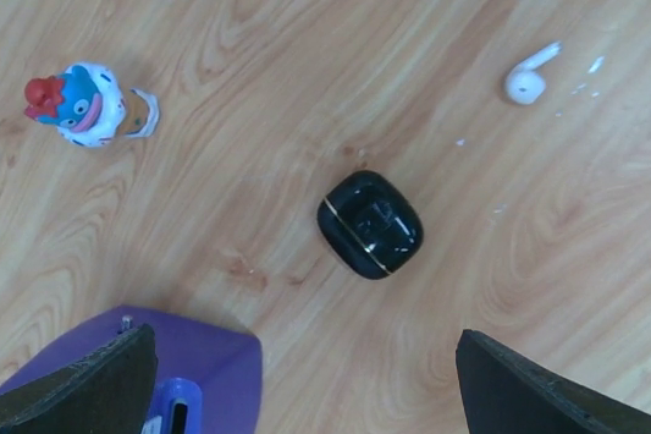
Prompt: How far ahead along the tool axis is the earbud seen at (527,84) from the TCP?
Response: 0.146 m

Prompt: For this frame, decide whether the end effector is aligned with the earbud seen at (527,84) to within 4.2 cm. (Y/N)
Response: N

